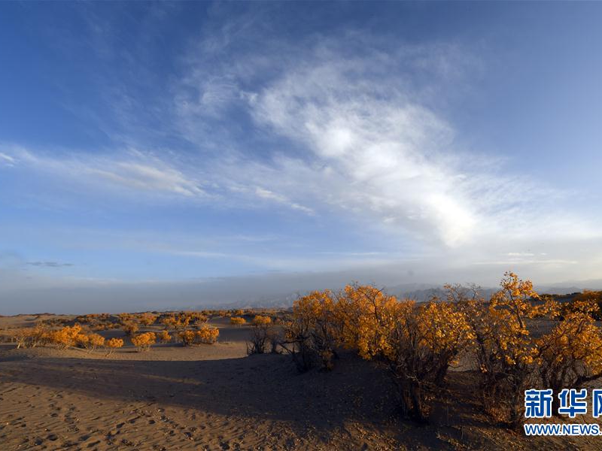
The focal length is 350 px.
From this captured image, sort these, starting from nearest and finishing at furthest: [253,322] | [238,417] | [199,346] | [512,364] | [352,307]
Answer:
[512,364]
[238,417]
[352,307]
[199,346]
[253,322]

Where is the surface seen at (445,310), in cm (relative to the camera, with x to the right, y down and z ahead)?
(327, 194, 782)

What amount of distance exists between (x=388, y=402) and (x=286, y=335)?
5559 mm

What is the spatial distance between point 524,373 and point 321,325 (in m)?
6.47

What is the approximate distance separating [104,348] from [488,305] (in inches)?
933

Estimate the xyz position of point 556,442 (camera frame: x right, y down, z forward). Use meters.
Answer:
(5.41, 4.61, 7.26)

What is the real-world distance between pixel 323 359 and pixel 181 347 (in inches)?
679

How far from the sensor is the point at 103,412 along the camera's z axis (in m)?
8.90

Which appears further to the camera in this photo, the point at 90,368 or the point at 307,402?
the point at 90,368

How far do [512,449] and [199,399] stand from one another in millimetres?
7986

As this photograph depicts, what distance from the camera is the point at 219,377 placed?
1265 centimetres

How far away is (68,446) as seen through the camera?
272 inches

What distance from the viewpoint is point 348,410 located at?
345 inches

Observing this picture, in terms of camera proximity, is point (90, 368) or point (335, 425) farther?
point (90, 368)

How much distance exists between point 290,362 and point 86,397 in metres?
6.85

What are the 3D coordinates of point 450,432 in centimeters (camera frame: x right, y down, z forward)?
(327, 455, 753)

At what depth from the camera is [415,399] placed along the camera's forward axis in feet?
26.4

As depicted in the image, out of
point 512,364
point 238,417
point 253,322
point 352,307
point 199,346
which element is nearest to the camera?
point 512,364

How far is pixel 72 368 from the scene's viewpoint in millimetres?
12649

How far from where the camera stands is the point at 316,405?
939 centimetres

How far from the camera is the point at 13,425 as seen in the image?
778cm

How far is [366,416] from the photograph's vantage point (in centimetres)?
844

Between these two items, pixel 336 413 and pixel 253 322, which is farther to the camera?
pixel 253 322
